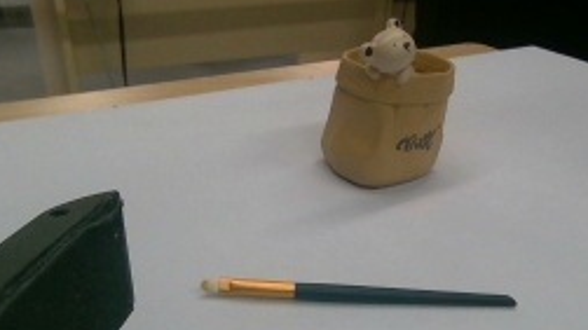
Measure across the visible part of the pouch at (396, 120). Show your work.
Real size ≈ 7.5 cm
Opposite edges: (331, 106), (441, 130)
Size in the image = √((441 − 331)² + (130 − 106)²) = 113 px
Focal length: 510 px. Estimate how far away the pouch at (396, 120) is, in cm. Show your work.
Depth = focal length × real size / size in the image = 510 × 7.5 / 113 = 33.8 cm
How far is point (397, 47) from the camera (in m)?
0.289
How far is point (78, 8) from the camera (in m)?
1.413
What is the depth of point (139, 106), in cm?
42.9
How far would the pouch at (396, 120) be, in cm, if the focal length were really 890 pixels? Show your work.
Depth = focal length × real size / size in the image = 890 × 7.5 / 113 = 59.1 cm
